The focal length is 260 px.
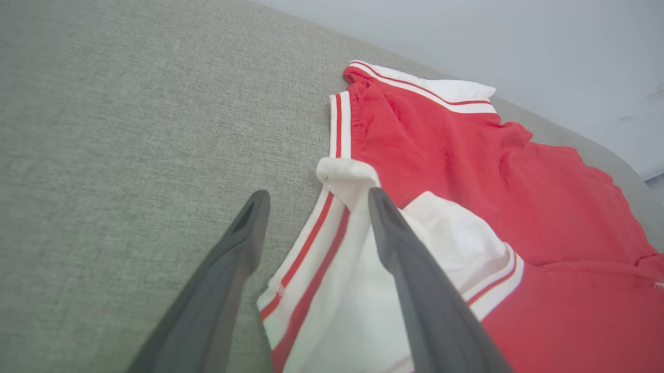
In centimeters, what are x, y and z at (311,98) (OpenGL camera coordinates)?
(-1.5, 6.3, -20.5)

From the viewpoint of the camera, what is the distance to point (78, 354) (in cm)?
8.7

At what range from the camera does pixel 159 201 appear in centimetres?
12.4

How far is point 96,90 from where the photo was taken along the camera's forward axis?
0.474 feet

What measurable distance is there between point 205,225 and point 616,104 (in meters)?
0.905

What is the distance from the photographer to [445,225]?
14.6 centimetres

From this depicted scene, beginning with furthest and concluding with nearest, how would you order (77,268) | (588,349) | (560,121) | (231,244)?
(560,121)
(588,349)
(77,268)
(231,244)

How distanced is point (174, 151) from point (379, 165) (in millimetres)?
127

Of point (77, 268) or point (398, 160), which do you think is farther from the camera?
point (398, 160)

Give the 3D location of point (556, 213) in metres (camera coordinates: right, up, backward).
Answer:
(0.218, -0.035, -0.239)

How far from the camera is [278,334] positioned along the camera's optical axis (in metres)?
0.109

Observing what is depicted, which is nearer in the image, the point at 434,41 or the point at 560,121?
the point at 434,41

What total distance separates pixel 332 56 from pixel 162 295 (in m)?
0.242

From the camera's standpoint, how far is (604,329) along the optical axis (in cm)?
17.9

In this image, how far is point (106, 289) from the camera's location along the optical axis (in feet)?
0.327

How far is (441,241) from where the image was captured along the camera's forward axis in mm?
143

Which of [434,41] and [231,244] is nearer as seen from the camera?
[231,244]

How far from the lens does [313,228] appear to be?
141mm

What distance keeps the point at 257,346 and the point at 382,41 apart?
50.0 cm

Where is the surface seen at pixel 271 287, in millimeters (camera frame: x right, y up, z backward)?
(-28, -52, -121)

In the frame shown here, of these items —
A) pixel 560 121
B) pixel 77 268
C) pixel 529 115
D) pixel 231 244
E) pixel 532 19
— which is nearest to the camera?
pixel 231 244

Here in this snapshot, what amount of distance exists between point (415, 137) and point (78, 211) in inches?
8.17

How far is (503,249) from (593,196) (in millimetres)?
235
